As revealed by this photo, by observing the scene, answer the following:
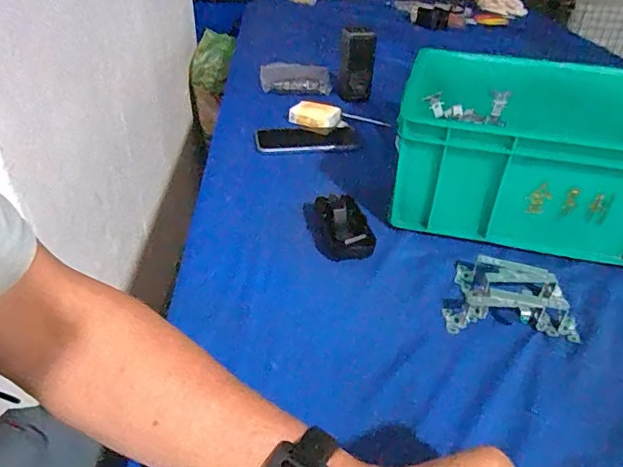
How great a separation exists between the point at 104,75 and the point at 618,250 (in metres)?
0.973

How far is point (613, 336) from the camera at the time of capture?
0.502 meters

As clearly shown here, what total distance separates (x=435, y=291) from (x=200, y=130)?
1.337 m

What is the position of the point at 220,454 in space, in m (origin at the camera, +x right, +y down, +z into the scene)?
(-0.055, 0.135, 0.299)

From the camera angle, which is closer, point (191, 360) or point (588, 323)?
point (191, 360)

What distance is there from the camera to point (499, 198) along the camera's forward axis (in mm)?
560

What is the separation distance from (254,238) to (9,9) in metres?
0.511

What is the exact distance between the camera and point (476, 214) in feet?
1.901

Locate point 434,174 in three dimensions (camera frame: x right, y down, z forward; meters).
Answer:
(0.141, -0.067, 0.562)

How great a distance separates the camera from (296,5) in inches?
68.33

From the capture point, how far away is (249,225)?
0.627 metres

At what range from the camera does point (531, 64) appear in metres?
0.740

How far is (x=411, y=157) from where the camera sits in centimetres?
55.6

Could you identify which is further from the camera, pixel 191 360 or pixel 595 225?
pixel 595 225

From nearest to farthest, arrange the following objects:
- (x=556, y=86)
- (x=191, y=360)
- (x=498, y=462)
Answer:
1. (x=498, y=462)
2. (x=191, y=360)
3. (x=556, y=86)

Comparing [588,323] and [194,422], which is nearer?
[194,422]

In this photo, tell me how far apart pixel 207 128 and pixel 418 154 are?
1235 millimetres

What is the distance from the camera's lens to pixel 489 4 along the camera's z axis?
1.692 meters

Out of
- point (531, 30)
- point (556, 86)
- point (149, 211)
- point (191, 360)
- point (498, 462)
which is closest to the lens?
point (498, 462)

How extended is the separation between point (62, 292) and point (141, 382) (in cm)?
7.7

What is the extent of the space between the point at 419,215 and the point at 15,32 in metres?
0.653

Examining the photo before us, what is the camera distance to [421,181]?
1.875ft

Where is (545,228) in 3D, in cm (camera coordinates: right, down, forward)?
(27.0, -0.5, 56.4)
